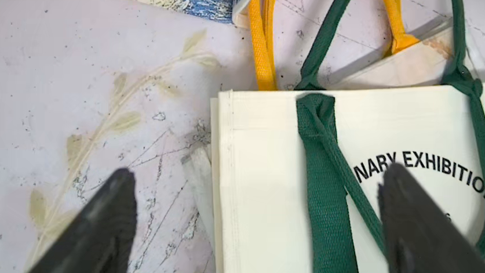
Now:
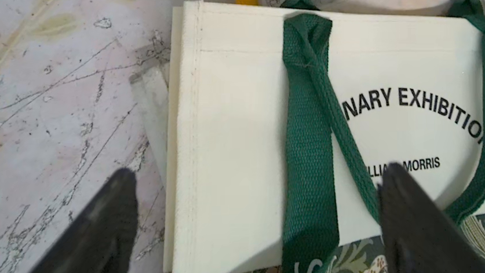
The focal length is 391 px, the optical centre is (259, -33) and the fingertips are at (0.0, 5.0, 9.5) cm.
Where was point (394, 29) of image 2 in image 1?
[390, 100]
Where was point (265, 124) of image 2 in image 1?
[289, 187]
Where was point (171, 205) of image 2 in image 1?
[220, 265]
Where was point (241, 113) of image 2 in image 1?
[269, 178]
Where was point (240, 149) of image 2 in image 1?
[270, 210]
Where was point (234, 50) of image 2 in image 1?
[259, 127]
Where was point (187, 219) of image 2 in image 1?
out of view
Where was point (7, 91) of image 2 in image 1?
[92, 175]
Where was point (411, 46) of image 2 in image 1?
[407, 113]
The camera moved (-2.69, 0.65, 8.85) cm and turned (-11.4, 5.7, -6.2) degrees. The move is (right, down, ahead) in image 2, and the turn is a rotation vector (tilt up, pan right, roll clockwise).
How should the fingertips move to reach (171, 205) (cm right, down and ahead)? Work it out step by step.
Match in image 1: (220, 265)
Lens distortion: small, but non-square pixels can throw off triangulation
Depth ≈ 23.0 cm
Right of the camera ≈ -5.2 cm
Down from the camera ≈ 13.1 cm
Offset = (right, down, depth) - fingertips = (-5.2, 13.1, 23.0) - (0.0, 5.0, 9.5) = (-5.2, 8.1, 13.5) cm
If I closed now, would that point be between the fingertips? no
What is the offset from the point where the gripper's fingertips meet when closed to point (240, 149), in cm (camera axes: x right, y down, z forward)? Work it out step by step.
Match in image 1: (270, 210)
Lens distortion: small, but non-square pixels can throw off triangulation
Depth ≈ 24.3 cm
Right of the camera ≈ -1.2 cm
Down from the camera ≈ 10.6 cm
Offset = (right, down, depth) - fingertips = (-1.2, 10.6, 24.3) - (0.0, 5.0, 9.5) = (-1.2, 5.6, 14.8) cm
If I closed now, would that point be between the fingertips? no
